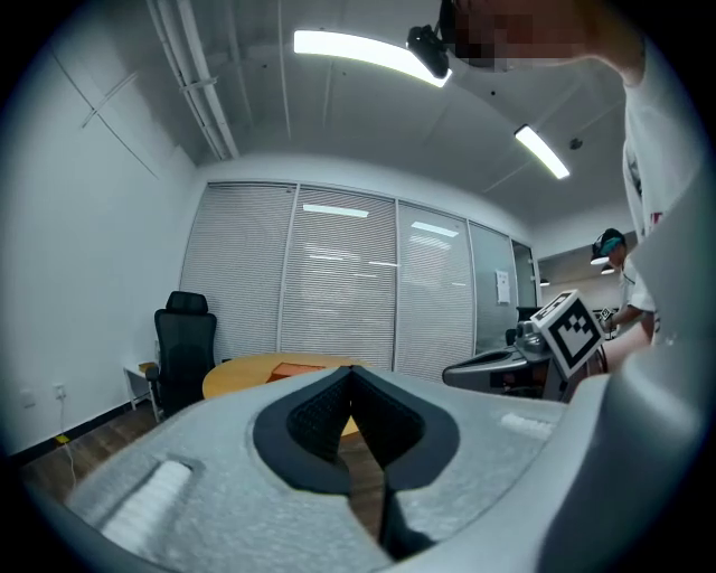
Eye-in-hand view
Is the surface at [304, 216] less than 0.8 meters from the camera? -> no
camera to the surface at [350, 128] longer than camera to the surface at [260, 179]? -> yes
As seen in the photo, which lies farther from the camera: the surface at [357, 243] or the surface at [501, 253]? Answer in a sentence. -> The more distant is the surface at [501, 253].
What depth would a depth sensor at the camera report for the surface at [506, 215]? Tell me briefly. -> Around 2.32 meters.
